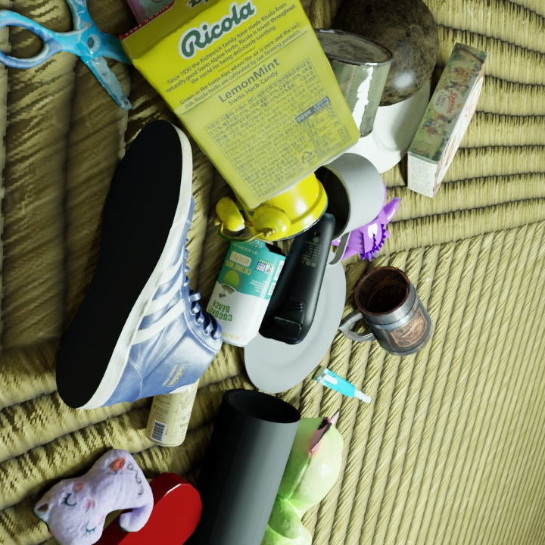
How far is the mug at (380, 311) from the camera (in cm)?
91.3
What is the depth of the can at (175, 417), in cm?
66.0
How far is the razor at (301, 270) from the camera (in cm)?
70.6
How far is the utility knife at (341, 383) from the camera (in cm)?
94.8
